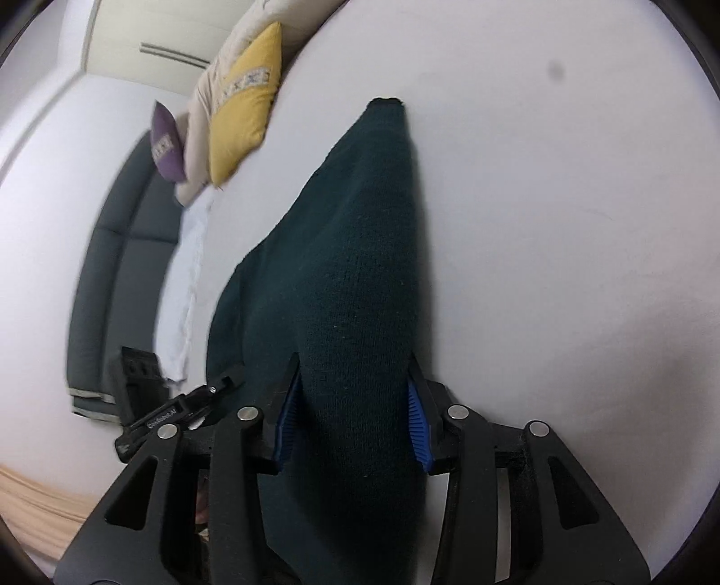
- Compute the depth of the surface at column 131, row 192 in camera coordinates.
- 1224 mm
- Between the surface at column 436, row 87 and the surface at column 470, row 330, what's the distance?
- 141 mm
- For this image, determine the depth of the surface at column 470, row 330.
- 94 mm
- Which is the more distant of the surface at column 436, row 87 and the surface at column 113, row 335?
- the surface at column 113, row 335
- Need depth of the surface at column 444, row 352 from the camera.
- 102 mm
